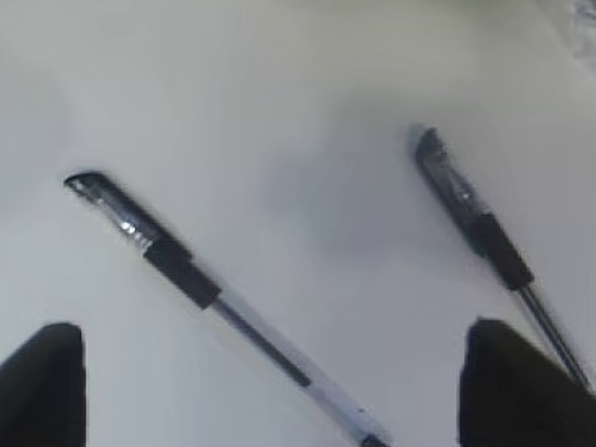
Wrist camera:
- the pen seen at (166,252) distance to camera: 28.7 centimetres
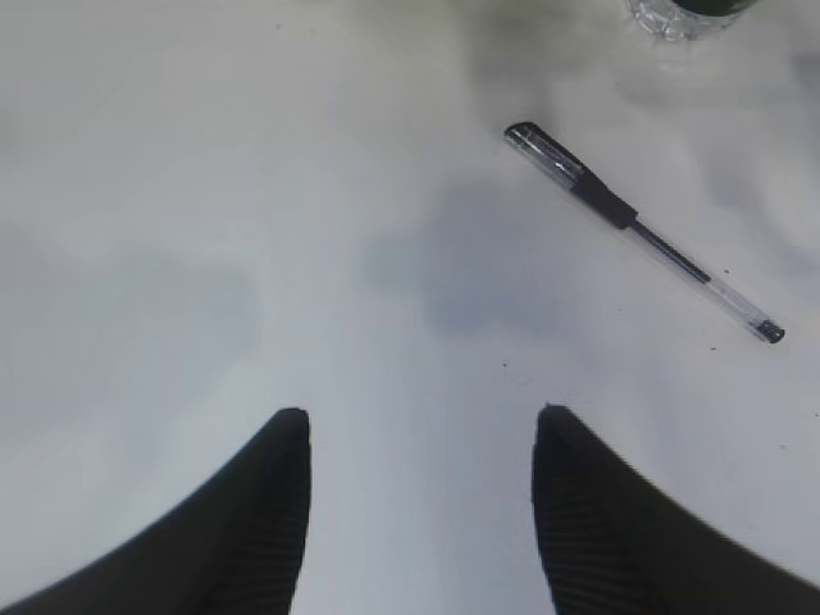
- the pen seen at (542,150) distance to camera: 28.1 centimetres
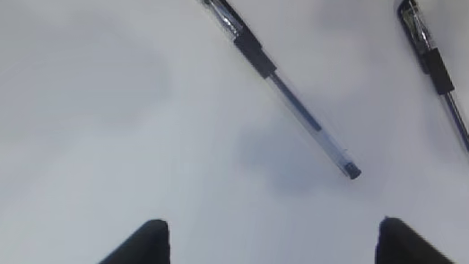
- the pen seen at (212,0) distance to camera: 26.1 centimetres
